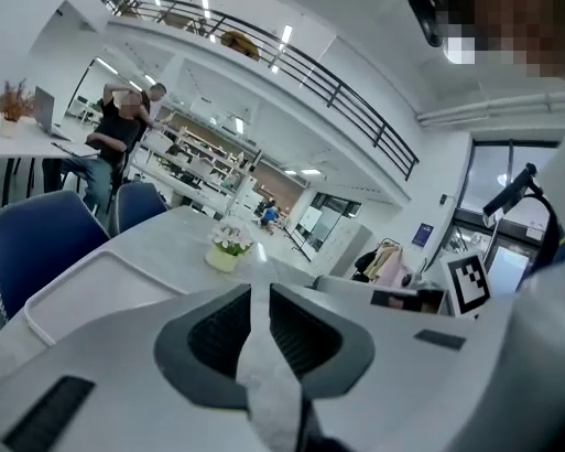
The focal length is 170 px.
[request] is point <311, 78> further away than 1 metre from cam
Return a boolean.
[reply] true
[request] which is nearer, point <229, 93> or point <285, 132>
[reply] point <229, 93>
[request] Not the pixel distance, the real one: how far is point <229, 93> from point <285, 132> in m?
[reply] about 1.64 metres
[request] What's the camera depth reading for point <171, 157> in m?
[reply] about 2.17 metres
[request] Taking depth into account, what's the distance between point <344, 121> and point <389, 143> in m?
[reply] about 1.46 metres
